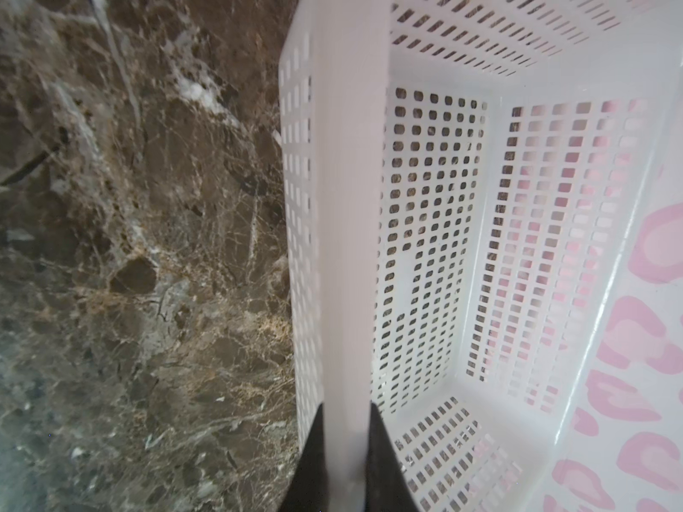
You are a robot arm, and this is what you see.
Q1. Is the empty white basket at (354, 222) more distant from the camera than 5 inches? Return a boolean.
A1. false

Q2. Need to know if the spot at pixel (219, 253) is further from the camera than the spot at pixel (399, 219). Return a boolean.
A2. false

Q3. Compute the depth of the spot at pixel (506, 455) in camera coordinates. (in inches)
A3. The spot at pixel (506, 455) appears at a camera distance of 10.2 inches.

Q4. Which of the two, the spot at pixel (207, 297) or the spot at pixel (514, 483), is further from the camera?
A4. Of the two, the spot at pixel (207, 297) and the spot at pixel (514, 483), the farther is the spot at pixel (514, 483).

